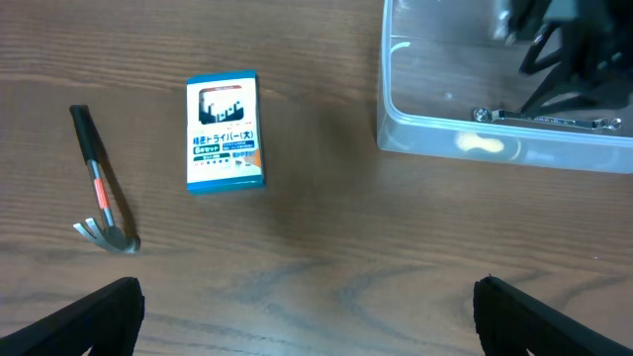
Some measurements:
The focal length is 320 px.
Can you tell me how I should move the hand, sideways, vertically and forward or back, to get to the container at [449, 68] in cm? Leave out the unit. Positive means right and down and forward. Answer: [16.3, -1.9, 34.7]
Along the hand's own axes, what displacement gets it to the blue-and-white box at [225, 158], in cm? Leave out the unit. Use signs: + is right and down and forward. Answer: [-9.7, 5.6, 23.6]
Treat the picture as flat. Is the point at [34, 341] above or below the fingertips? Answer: Below.
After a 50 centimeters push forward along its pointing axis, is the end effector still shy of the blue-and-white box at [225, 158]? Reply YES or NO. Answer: NO.
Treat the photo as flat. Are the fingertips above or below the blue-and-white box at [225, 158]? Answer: Below.
